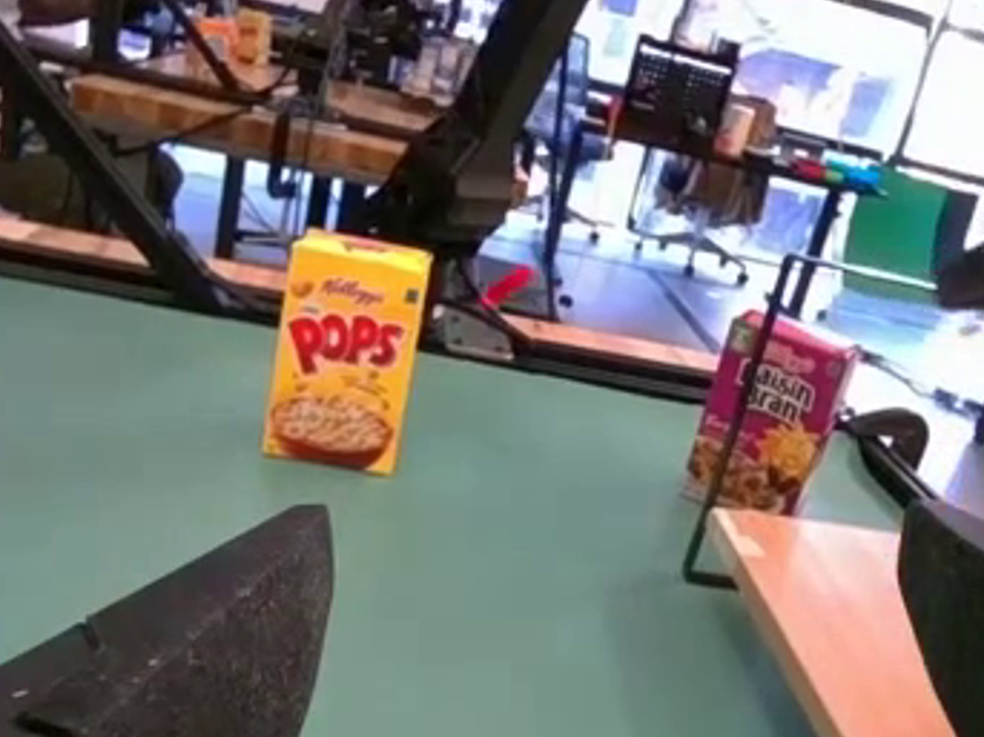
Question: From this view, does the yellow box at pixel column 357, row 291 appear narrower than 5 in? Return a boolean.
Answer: true

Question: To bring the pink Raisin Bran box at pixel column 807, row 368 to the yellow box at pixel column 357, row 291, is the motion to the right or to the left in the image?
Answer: left

